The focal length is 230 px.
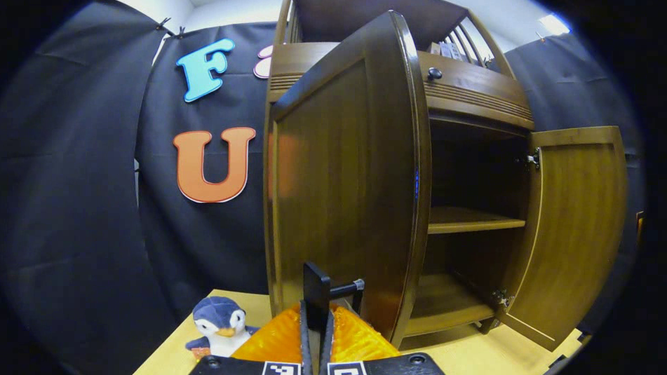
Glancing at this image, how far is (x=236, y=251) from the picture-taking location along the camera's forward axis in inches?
28.02

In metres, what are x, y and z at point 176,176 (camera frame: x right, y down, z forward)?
(-0.556, -0.055, 0.659)

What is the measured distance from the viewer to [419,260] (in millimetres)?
105

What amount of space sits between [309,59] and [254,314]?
0.739m

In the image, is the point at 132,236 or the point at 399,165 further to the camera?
the point at 132,236

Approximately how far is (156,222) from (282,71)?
0.761 meters

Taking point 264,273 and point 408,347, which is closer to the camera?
point 408,347

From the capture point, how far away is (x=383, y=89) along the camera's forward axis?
0.384ft

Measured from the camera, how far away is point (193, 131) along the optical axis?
0.675m

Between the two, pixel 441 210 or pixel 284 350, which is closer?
pixel 284 350

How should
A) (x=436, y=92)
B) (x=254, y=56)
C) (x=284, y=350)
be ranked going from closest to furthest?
(x=284, y=350), (x=436, y=92), (x=254, y=56)

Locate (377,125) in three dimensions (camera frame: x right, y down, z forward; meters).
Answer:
(0.026, -0.041, 0.124)

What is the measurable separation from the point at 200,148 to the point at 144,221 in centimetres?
37.7

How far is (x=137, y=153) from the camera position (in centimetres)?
58.7

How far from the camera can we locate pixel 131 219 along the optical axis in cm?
50.5

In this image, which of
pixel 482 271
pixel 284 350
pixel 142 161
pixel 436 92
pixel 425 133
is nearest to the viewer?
pixel 284 350

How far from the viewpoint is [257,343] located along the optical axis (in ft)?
0.240

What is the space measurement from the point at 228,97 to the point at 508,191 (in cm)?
92.1

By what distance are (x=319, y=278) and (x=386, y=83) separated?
127 mm

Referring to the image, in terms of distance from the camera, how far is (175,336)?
0.324 m

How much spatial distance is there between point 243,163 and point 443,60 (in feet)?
2.190

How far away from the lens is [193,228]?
679mm

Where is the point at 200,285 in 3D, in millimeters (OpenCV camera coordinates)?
(-520, 429, 686)
